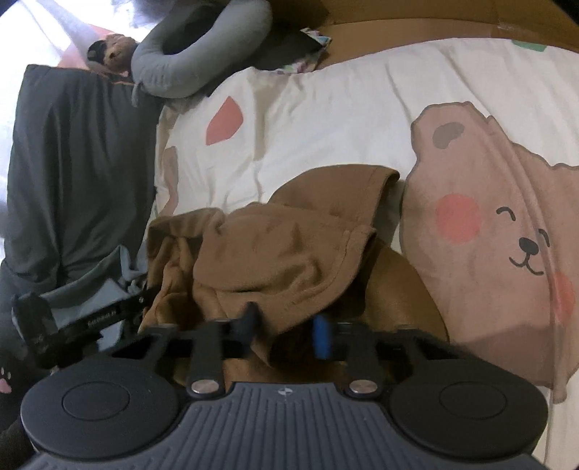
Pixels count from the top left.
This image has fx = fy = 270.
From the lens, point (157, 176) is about 46.1 cm away.
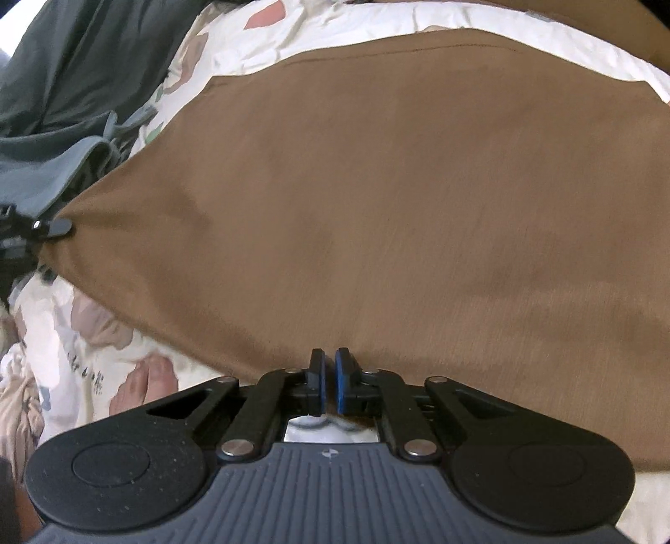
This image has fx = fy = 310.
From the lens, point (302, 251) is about 20.2 cm away.
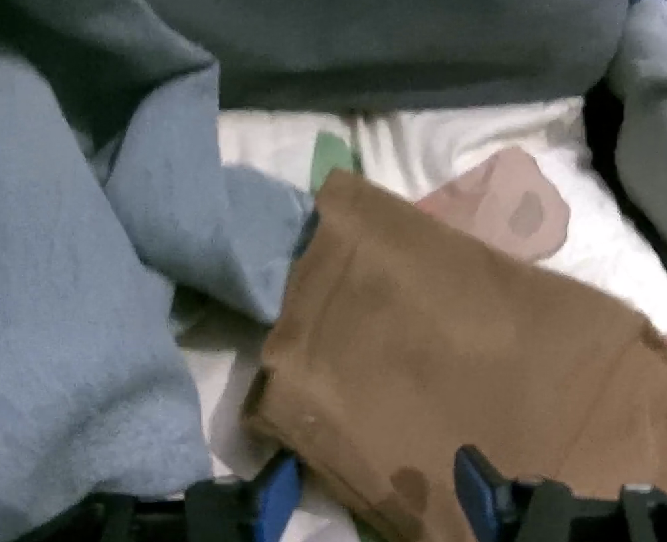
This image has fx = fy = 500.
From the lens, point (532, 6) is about 24.4 cm away.
